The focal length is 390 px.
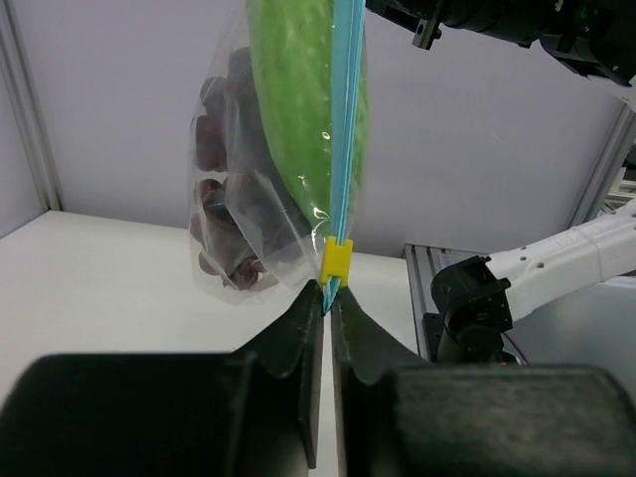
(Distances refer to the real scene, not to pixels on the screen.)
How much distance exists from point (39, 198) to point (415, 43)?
805mm

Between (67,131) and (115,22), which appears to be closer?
(115,22)

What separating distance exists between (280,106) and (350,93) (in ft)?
0.096

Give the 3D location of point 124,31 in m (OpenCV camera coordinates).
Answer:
(-0.324, -0.340, 0.627)

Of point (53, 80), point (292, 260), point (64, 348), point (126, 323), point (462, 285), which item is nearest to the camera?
point (292, 260)

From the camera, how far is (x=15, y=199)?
2.305ft

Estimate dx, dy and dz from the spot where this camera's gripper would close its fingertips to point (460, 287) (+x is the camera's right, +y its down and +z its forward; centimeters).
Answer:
(14.9, 3.4, 27.5)

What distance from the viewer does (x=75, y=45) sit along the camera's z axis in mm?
644

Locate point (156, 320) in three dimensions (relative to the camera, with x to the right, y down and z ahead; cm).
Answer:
(-22.7, 11.1, 52.6)

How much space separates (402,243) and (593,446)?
76.2cm

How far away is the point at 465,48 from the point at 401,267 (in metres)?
0.376

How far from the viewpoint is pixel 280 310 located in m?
0.570

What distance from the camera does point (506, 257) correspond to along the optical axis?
1.405ft

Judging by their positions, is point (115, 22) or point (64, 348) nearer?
point (64, 348)

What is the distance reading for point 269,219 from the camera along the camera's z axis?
0.159m

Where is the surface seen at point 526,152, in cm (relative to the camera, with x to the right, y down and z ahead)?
(35.7, -15.2, 67.6)

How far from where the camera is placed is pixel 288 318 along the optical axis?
10.2 cm

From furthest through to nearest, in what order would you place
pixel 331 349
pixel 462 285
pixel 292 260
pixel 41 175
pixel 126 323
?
pixel 41 175 > pixel 126 323 > pixel 462 285 > pixel 292 260 > pixel 331 349

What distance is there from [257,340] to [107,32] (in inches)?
28.91

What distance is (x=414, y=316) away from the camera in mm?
591

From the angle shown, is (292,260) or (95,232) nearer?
(292,260)

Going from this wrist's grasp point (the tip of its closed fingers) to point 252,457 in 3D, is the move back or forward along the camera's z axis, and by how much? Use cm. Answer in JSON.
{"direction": "back", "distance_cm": 11.3}

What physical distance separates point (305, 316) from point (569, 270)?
40.0 centimetres

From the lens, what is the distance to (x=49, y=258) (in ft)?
2.044

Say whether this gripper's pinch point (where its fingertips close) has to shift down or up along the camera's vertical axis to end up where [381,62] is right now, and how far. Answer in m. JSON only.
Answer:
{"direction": "up", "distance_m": 0.305}

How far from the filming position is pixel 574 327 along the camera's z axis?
0.599 m

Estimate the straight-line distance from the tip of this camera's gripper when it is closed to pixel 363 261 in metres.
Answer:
0.567
